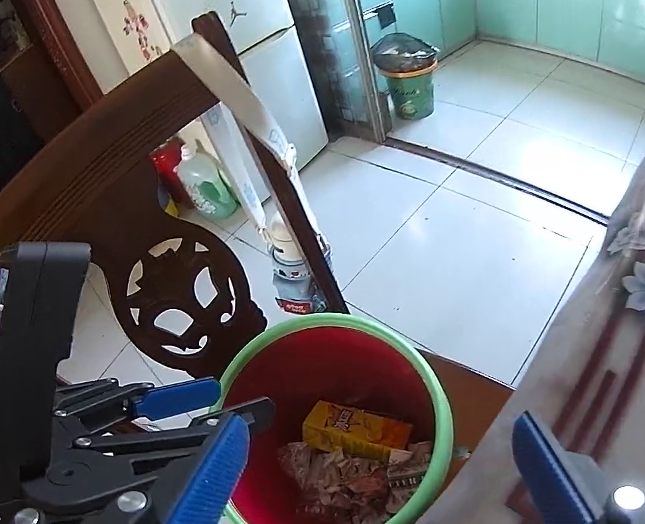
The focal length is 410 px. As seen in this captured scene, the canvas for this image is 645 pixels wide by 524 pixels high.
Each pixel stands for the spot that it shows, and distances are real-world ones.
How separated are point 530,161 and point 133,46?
1.63m

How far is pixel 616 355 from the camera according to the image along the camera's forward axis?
0.775 ft

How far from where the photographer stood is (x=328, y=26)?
1.48 meters

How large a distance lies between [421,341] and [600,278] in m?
0.84

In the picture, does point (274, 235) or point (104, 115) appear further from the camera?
point (274, 235)

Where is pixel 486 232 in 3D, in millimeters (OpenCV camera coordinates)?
(541, -107, 1282)

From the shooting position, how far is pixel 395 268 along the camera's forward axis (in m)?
1.29

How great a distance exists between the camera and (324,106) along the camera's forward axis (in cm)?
185.8

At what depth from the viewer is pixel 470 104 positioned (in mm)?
1821

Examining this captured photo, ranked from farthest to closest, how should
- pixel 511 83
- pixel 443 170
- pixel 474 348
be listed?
pixel 511 83 → pixel 443 170 → pixel 474 348

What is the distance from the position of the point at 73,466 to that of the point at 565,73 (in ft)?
8.42

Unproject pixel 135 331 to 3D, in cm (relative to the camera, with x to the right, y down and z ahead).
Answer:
(-21.8, 7.3, 43.2)

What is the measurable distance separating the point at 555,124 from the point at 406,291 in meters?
1.14

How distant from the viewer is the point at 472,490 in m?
0.22

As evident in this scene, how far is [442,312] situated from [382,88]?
1.13m

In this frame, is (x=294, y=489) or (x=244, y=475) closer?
(x=244, y=475)

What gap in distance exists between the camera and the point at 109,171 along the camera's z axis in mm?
371

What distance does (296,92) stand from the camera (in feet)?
5.13

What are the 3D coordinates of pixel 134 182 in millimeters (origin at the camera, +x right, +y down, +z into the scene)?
(-200, -87, 396)

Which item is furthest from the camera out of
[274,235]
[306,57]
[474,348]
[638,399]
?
[306,57]

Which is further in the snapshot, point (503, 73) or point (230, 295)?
point (503, 73)

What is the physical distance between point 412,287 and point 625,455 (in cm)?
104.0

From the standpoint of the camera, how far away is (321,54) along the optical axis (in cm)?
162.4
